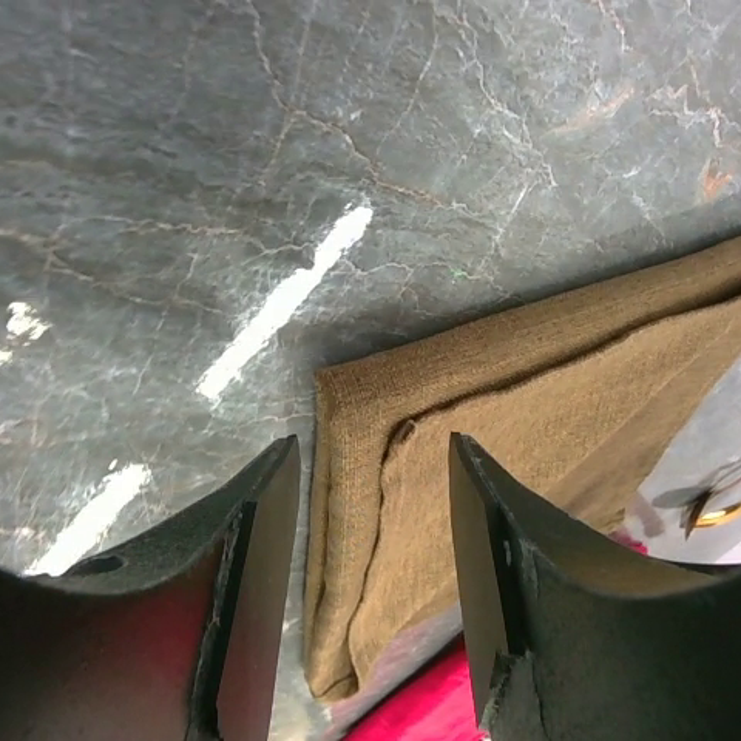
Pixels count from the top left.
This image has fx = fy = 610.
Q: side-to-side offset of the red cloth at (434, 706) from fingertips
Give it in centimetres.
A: Right 4.2 centimetres
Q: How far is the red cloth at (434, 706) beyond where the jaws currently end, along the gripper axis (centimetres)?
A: 1.2 centimetres
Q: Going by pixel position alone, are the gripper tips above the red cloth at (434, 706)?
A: Yes
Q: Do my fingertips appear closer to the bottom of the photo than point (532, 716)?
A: No
